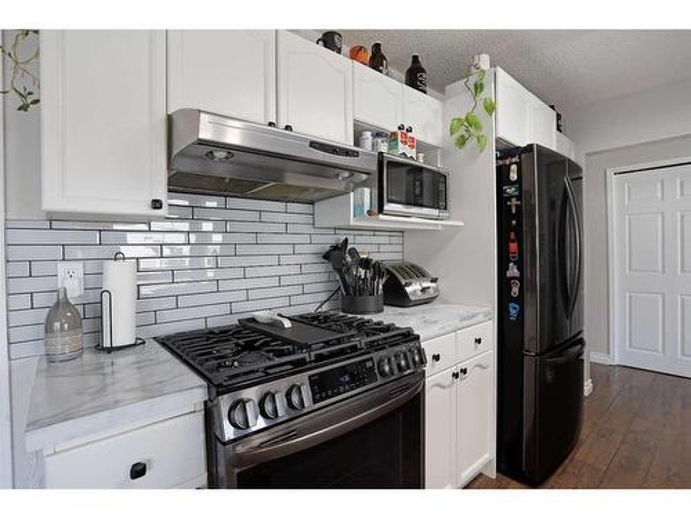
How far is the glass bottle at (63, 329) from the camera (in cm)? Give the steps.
Edge pixels: (62, 287), (62, 361)
Actual size ≈ 22.9 cm
Size in the image = 361 - 287 = 74 px
Focal length ≈ 370 px
Depth = focal length × actual size / size in the image = 370 × 22.9 / 74 = 114.5 cm
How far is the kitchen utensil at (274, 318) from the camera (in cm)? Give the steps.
Edge pixels: (251, 313), (291, 322)
Actual size ≈ 16.9 cm
Size in the image = √((291 - 251)² + (322 - 313)²) = 41 px
Depth = focal length × actual size / size in the image = 370 × 16.9 / 41 = 152.5 cm
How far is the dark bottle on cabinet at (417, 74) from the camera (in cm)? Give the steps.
Edge pixels: (417, 54), (417, 90)
Actual size ≈ 21.1 cm
Size in the image = 90 - 54 = 36 px
Depth = focal length × actual size / size in the image = 370 × 21.1 / 36 = 216.9 cm
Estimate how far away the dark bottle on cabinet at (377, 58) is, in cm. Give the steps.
Edge pixels: (378, 42), (378, 72)
Actual size ≈ 16.0 cm
Size in the image = 72 - 42 = 30 px
Depth = focal length × actual size / size in the image = 370 × 16.0 / 30 = 197.3 cm
